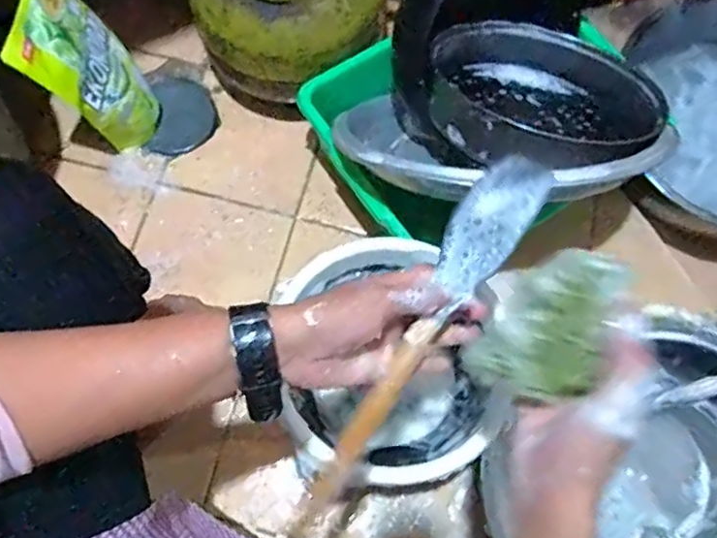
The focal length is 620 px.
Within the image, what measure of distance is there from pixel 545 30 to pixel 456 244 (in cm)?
49.5

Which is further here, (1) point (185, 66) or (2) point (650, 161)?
(1) point (185, 66)

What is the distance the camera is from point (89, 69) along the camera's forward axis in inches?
29.54

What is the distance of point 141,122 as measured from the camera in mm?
846

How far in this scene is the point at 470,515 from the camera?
0.71 metres

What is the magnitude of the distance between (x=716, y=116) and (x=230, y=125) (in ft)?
2.42

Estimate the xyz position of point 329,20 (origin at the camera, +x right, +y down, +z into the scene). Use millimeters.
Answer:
(-34, -291, 746)

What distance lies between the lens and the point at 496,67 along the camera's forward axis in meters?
0.83

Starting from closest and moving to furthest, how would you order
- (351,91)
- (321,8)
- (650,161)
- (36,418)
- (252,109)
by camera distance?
(36,418) < (650,161) < (321,8) < (351,91) < (252,109)

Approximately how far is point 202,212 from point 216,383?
51.7 cm

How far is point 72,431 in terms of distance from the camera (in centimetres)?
32.8

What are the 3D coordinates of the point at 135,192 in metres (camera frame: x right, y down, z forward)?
(-0.303, -0.103, 0.840)

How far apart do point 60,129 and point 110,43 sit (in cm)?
14.4

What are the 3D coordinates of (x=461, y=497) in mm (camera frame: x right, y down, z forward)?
(120, 268, 717)

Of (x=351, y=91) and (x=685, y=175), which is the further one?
(x=685, y=175)

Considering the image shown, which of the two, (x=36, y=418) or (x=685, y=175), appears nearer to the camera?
(x=36, y=418)

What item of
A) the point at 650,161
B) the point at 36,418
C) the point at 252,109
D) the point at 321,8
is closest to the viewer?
the point at 36,418

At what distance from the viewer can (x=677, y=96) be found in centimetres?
96.2

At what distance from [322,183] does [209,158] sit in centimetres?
16.2

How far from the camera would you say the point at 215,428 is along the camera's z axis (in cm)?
75.3

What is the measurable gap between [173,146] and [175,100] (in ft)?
0.24

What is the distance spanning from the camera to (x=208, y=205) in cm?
84.5

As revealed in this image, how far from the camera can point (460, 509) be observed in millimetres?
712
